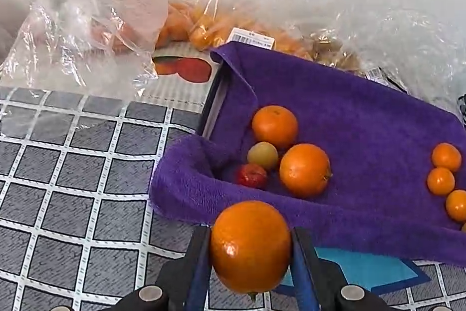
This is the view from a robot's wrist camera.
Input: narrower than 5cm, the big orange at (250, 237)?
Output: Yep
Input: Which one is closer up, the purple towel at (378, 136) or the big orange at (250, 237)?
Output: The big orange
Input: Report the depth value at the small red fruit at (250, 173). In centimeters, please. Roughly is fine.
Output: 23cm
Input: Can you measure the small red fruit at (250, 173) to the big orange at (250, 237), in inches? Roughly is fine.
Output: 5in
